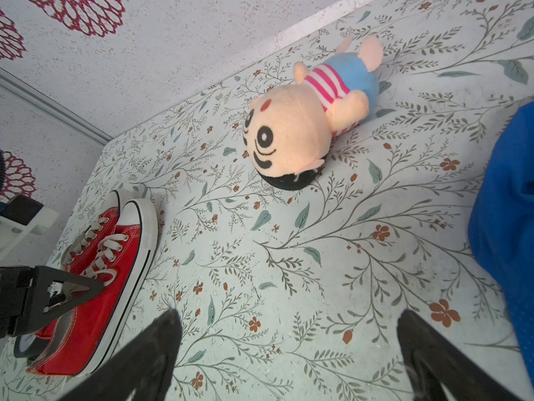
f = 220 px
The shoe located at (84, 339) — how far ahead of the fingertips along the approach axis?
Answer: 12.7 cm
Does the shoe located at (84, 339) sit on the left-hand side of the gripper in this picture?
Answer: Yes
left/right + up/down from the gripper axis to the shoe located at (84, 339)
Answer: 28.1 cm to the left / 21.0 cm down
